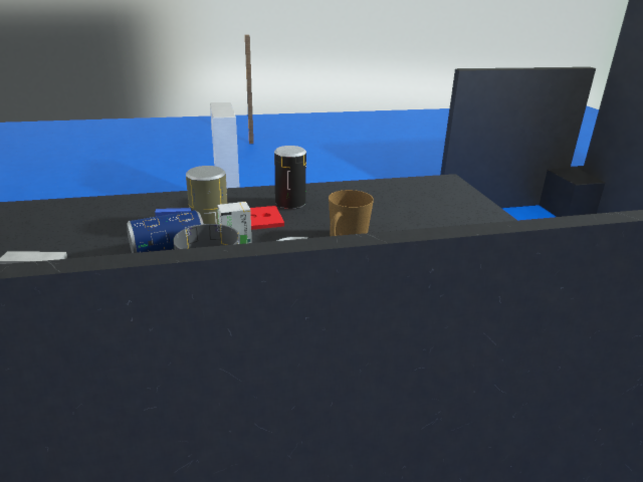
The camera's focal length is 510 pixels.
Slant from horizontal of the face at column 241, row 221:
90 degrees
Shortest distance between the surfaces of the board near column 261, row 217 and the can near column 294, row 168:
0.4 inches
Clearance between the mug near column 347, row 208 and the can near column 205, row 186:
7.8 inches
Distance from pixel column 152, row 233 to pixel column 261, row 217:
9.4 inches
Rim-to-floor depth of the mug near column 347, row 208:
2.9 inches
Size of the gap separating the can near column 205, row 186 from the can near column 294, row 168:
4.6 inches
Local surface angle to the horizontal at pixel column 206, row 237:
89 degrees
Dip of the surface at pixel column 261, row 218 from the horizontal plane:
4 degrees
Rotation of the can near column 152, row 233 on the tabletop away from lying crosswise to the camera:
27 degrees
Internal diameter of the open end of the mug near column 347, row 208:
3.1 inches
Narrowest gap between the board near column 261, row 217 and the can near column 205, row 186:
1.2 inches
